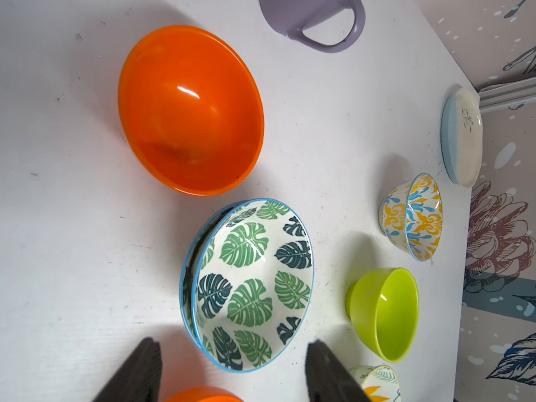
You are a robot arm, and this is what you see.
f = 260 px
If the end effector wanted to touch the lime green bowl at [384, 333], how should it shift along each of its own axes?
Right: 8.2 inches, down: 8.9 inches and forward: 7.3 inches.

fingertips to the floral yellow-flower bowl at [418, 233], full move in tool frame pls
Right: 11.7 inches, down: 5.5 inches and forward: 11.6 inches.

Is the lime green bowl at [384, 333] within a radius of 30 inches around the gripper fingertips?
Yes.

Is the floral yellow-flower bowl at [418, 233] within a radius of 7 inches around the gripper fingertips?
No.

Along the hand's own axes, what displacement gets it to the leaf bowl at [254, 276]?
Right: 0.7 inches, down: 3.2 inches and forward: 5.1 inches.

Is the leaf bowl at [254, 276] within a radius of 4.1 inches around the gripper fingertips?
No.

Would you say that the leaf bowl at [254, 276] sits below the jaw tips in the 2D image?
No.

